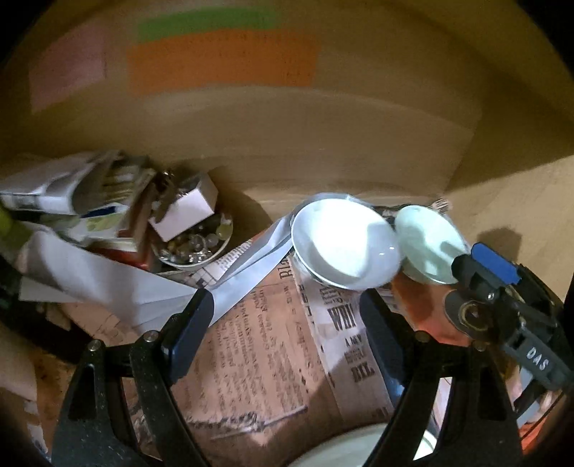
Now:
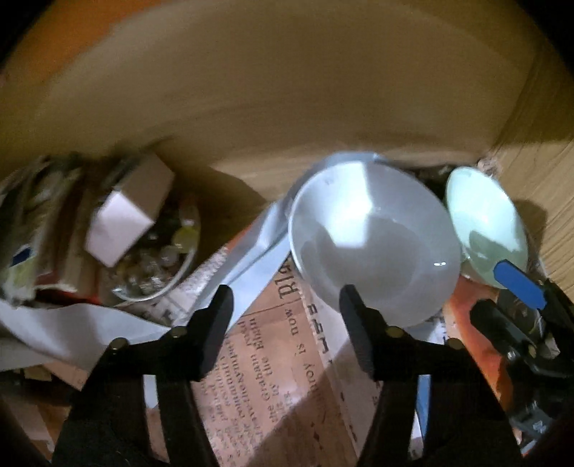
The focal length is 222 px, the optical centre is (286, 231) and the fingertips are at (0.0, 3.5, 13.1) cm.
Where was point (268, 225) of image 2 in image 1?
[276, 232]
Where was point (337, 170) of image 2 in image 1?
[322, 202]
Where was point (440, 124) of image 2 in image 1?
[401, 176]
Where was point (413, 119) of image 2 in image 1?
[377, 172]
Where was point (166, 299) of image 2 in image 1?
[203, 270]
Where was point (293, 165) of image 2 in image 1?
[293, 198]
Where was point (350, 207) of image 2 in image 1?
[329, 226]
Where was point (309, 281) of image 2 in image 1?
[301, 270]
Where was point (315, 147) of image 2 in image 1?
[309, 188]
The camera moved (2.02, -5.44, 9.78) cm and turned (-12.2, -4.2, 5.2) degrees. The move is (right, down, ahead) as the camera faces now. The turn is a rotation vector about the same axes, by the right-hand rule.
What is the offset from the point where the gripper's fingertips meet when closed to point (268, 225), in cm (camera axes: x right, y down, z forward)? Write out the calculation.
In image 1: (276, 232)
Lens distortion: small
Without the rotation = (276, 232) rotated by (12.2, 4.2, -5.2) degrees = (290, 184)
Parallax in y = 184 - 225 = -41 px
Pixels from centre = 184 - 231 = -47 px
Depth = (focal length * move down - pixels from centre * move ahead) / parallax = (222 * (-5.44) - (-47) * 9.78) / (-41) = (-1207.68 - (-459.66)) / (-41) = -748.02 / (-41) = 18.2 cm
Right of the camera = (x - centre x) * depth / focal length = (268 - 286) * 18.2 / 222 = -1.5 cm
Down from the camera = (y - centre y) * depth / focal length = (225 - 231) * 18.2 / 222 = -0.5 cm
From the fingertips = (right, down, depth) - fingertips = (-1.5, -0.5, 18.2) - (0.0, 3.5, 13.1) = (-1.5, -4.0, 5.1) cm
Between the fingers? no
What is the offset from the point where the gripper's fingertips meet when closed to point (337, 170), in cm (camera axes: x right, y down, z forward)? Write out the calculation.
In image 1: (322, 202)
Lens distortion: too large to triangulate
Depth by eye ≈ 18.4 cm
Right of the camera ≈ 4.4 cm
Down from the camera ≈ -5.4 cm
From the fingertips = (right, down, depth) - fingertips = (4.4, -5.4, 18.4) - (0.0, 3.5, 13.1) = (4.4, -8.9, 5.3) cm
Between the fingers? no
